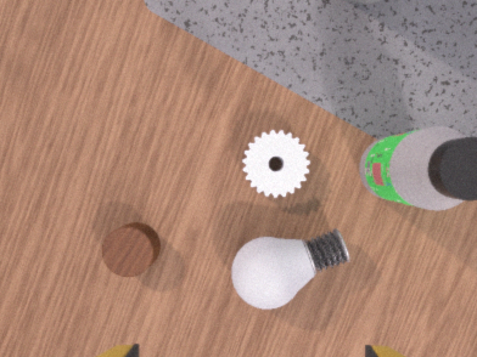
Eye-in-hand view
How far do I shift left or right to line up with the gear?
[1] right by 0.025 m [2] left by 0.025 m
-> [1] right by 0.025 m
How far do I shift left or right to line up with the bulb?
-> Right by 0.020 m.
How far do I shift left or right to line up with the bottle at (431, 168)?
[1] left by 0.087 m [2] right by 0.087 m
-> [2] right by 0.087 m
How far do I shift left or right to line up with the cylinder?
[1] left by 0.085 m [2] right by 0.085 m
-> [1] left by 0.085 m
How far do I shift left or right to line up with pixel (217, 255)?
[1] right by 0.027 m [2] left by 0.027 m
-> [2] left by 0.027 m
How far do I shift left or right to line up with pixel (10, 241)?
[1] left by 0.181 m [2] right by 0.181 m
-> [1] left by 0.181 m
